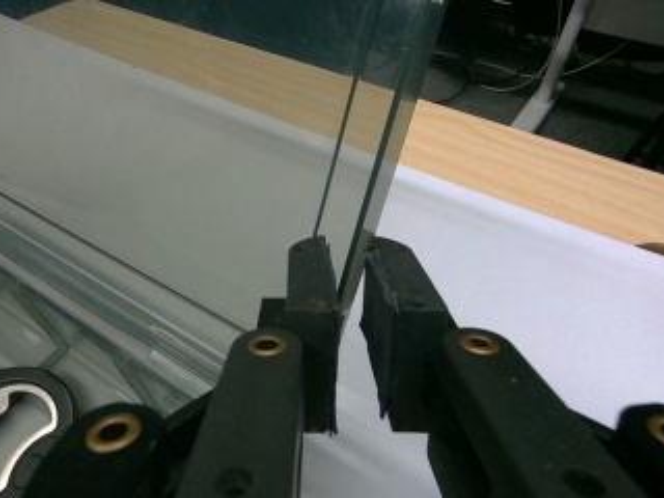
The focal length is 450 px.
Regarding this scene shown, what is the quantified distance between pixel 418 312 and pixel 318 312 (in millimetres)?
16

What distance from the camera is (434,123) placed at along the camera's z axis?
30.6 centimetres

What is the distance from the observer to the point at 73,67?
0.121m

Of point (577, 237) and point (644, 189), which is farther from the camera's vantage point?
point (644, 189)

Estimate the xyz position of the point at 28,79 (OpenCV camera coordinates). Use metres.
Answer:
(-0.093, -0.052, 0.132)

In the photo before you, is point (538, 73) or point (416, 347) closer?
point (416, 347)

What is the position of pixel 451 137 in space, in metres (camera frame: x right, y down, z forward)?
(0.076, -0.071, 0.295)

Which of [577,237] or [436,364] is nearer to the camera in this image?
[436,364]

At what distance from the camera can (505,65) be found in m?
1.580

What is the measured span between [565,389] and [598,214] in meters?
0.130

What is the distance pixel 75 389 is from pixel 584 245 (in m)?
0.214

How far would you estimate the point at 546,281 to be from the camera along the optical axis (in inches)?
7.54

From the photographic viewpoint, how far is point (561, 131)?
4.450ft

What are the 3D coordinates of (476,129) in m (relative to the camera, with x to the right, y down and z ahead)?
(0.094, -0.079, 0.302)

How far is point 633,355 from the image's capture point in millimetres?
170

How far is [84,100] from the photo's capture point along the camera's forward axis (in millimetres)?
123

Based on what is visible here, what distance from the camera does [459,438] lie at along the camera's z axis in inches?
2.57

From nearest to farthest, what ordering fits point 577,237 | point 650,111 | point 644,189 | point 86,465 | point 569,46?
point 86,465 → point 577,237 → point 644,189 → point 569,46 → point 650,111

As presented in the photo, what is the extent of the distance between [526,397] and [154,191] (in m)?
0.100

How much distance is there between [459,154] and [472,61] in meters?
1.490

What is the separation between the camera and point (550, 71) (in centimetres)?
133.8

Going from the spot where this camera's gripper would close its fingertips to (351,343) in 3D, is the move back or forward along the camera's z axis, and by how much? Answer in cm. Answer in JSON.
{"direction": "forward", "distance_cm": 5.7}

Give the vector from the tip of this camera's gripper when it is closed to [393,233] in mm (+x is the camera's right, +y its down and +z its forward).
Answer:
(25, -13, 96)

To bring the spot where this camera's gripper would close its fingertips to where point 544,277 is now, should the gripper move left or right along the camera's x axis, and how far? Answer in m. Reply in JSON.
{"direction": "right", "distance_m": 0.086}

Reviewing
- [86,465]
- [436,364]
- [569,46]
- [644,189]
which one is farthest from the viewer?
[569,46]

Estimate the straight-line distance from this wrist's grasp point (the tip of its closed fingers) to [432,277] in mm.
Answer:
89

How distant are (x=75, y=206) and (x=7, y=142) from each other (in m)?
0.038
